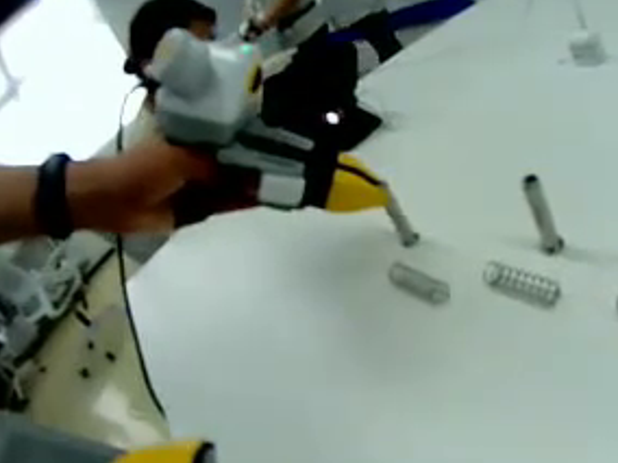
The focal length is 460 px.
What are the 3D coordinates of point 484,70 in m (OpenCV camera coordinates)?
(0.238, -0.233, 0.588)

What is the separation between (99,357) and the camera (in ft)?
8.772

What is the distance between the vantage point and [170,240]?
0.770 metres

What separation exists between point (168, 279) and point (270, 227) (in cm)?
19.0

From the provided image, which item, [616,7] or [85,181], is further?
[616,7]

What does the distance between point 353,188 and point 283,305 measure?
0.136m

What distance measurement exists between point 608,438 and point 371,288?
0.216 meters

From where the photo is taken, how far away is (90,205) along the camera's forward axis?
1.023 feet

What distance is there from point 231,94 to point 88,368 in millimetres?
2945

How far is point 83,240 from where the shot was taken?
413.6 cm

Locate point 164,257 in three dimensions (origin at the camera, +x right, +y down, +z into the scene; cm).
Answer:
(-23.9, 4.1, 72.0)

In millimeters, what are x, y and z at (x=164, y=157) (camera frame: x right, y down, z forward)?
(-103, -50, 307)

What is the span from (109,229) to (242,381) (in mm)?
157

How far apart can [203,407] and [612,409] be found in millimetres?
309

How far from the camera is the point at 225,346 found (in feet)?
1.353

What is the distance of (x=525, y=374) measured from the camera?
8.43 inches

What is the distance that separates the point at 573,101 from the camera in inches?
15.58

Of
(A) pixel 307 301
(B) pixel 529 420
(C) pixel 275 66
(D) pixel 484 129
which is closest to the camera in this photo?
(B) pixel 529 420

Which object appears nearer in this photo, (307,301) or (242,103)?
(242,103)

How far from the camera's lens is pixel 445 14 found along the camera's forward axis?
270.7 centimetres

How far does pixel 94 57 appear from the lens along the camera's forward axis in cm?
383.0

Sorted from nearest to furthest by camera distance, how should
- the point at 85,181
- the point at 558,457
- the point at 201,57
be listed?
the point at 558,457, the point at 201,57, the point at 85,181

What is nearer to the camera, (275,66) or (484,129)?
(484,129)
